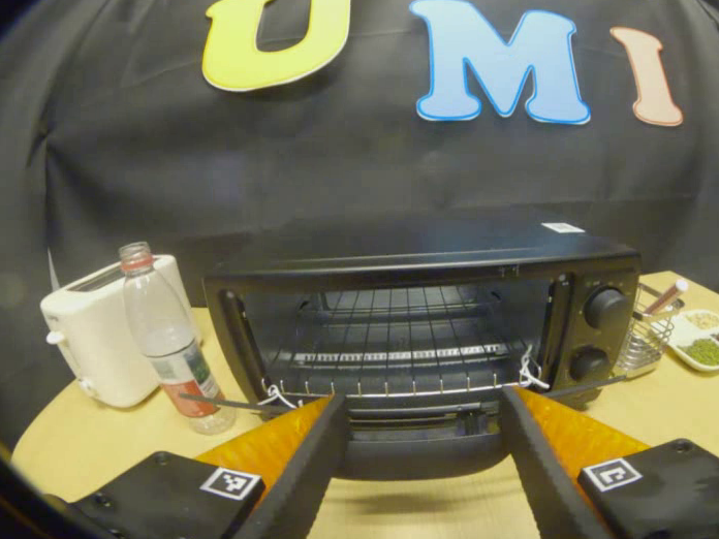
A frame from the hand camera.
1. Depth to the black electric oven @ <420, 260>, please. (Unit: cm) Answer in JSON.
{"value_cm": 22.9}
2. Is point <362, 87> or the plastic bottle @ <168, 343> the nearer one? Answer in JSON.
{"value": "plastic bottle @ <168, 343>"}
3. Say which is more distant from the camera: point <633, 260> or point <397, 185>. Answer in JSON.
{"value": "point <397, 185>"}
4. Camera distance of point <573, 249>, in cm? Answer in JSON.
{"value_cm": 21.7}
